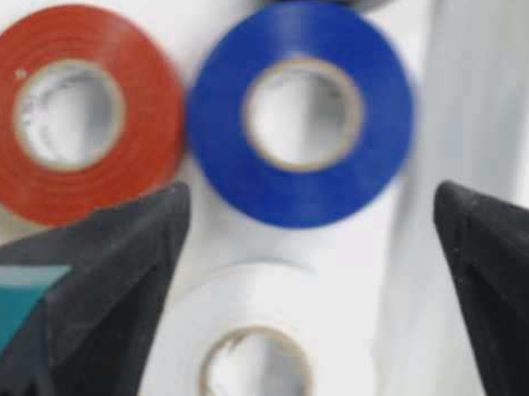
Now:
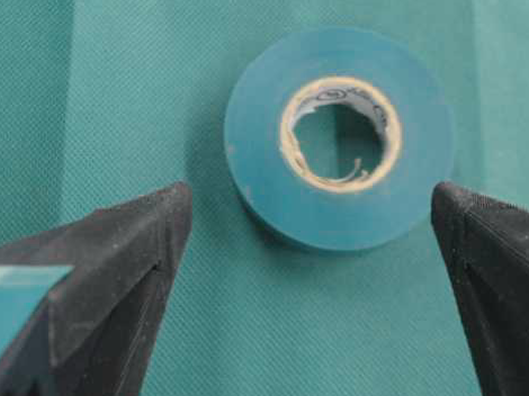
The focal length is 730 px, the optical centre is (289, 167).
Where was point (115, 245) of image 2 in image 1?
on the gripper
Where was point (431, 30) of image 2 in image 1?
out of view
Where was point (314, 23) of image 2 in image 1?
out of view
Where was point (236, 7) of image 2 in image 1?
out of view
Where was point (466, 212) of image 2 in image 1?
on the gripper
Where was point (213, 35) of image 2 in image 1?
out of view
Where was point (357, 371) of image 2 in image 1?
out of view
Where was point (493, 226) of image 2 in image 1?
on the gripper
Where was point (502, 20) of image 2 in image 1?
out of view
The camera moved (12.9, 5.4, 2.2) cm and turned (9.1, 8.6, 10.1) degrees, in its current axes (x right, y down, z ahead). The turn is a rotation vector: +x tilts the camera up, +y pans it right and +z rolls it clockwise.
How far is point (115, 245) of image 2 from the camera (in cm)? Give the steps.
In image 1: it moves with the camera, so can't triangulate
Estimated depth ≈ 12.3 cm
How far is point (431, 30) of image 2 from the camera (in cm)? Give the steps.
In image 1: out of view, so can't triangulate
Estimated depth ≈ 25.3 cm
